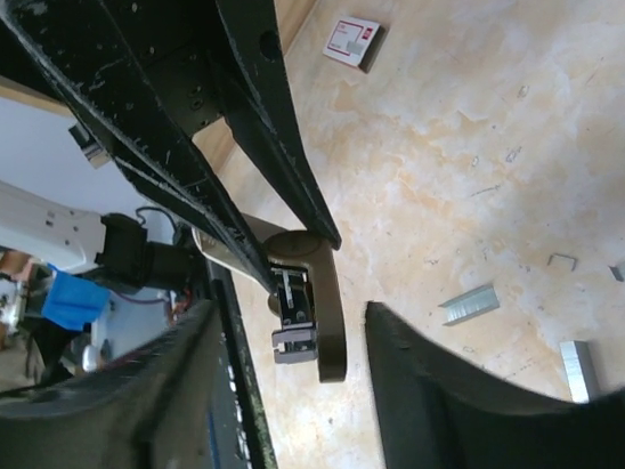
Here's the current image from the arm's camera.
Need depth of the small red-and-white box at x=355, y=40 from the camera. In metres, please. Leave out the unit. 0.387
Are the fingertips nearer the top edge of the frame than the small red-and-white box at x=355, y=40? no
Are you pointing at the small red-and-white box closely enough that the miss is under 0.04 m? no
